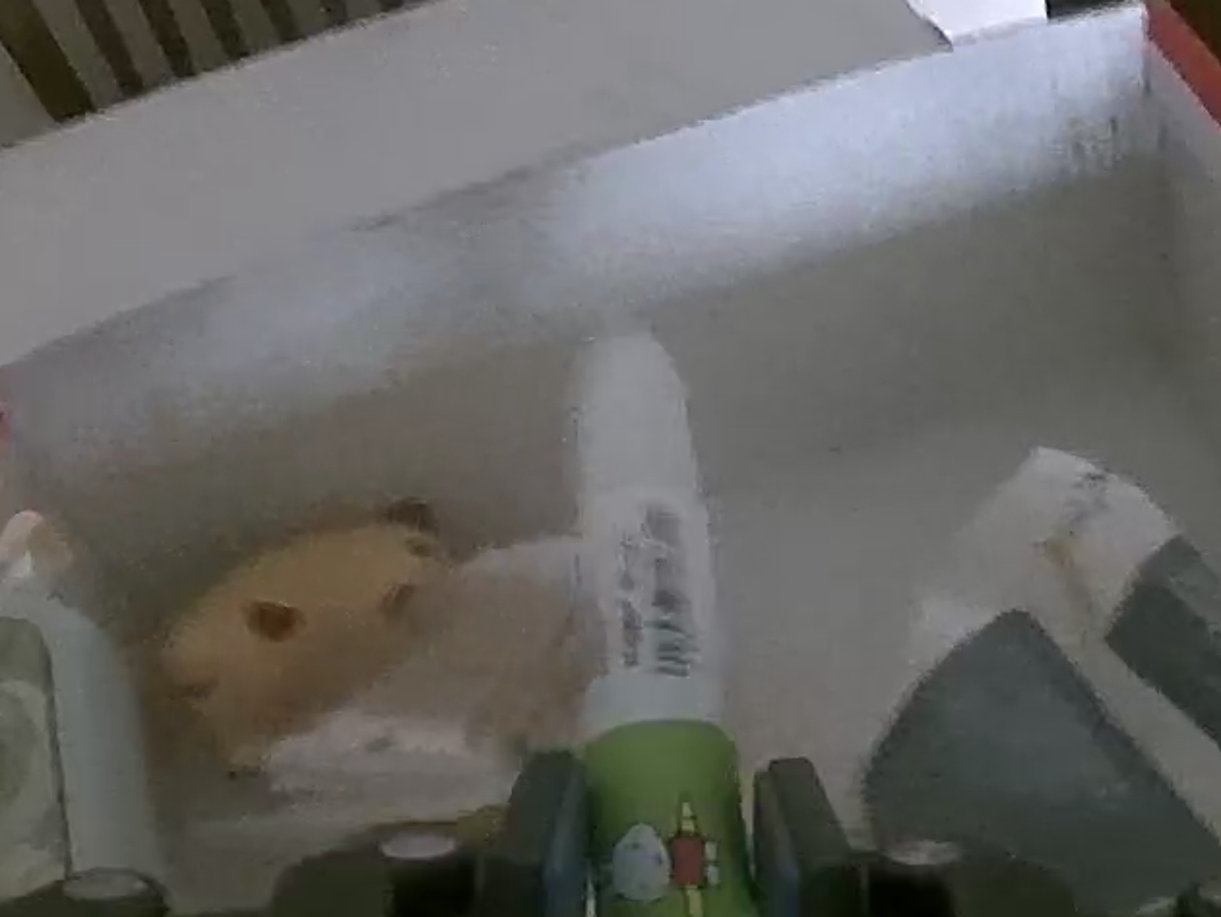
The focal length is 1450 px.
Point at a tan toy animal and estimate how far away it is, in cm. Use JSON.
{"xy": [313, 619], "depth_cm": 31.1}
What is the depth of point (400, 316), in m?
0.306
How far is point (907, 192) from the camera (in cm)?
30.6
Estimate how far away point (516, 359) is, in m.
0.320
